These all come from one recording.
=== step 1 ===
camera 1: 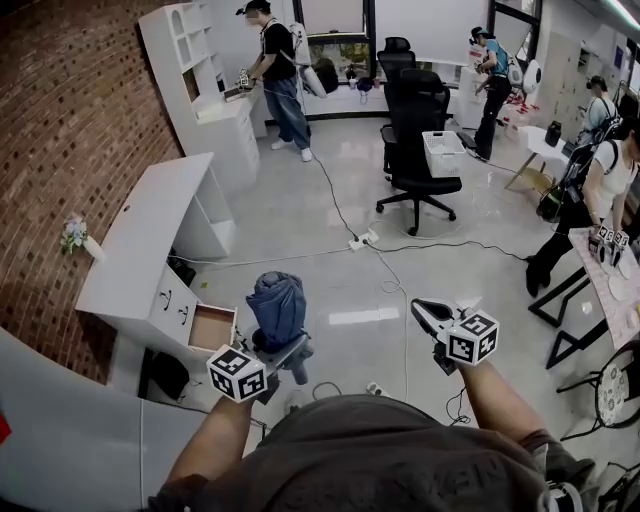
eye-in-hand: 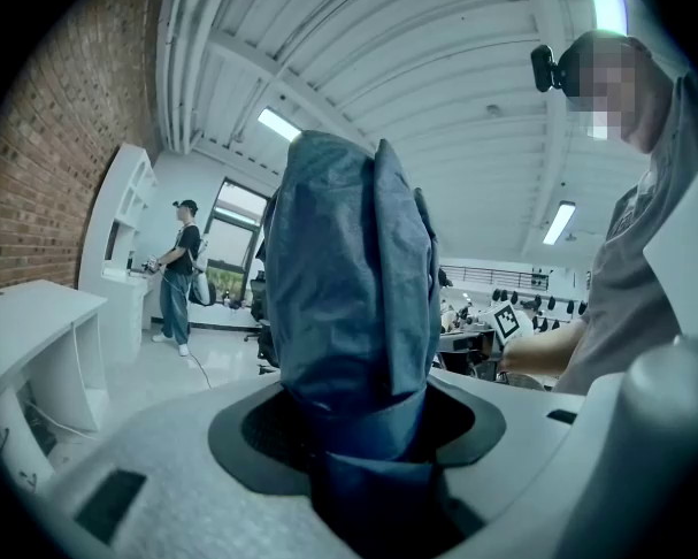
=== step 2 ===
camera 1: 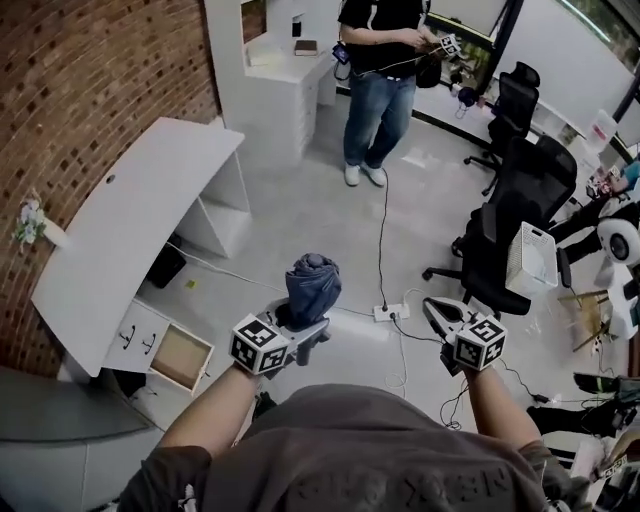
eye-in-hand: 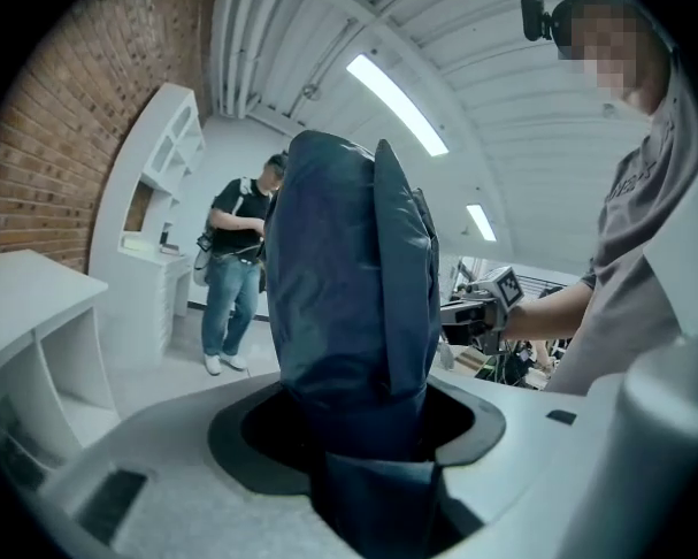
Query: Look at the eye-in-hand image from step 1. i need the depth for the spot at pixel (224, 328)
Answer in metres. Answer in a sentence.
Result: Measured from the camera, the spot at pixel (224, 328) is 2.59 meters away.
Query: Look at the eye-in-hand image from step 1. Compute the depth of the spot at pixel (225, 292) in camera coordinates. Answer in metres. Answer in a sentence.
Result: From where the picture was taken, the spot at pixel (225, 292) is about 2.82 meters away.
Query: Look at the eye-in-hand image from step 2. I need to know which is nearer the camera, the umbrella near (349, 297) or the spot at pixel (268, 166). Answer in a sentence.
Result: Of the umbrella near (349, 297) and the spot at pixel (268, 166), the shallower in depth is the umbrella near (349, 297).
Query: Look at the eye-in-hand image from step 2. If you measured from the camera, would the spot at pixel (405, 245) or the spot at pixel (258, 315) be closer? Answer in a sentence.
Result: Between the spot at pixel (405, 245) and the spot at pixel (258, 315), the lens is nearest to the spot at pixel (405, 245).
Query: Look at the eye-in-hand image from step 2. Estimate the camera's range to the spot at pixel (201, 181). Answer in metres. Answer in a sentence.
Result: Seen from the camera, the spot at pixel (201, 181) lies at a depth of 1.62 meters.
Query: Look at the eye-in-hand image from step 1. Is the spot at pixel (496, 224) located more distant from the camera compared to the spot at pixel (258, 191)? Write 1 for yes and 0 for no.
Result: 0
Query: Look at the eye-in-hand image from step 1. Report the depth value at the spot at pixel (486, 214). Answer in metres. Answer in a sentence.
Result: Relative to the camera, the spot at pixel (486, 214) sits at a depth of 2.42 meters.
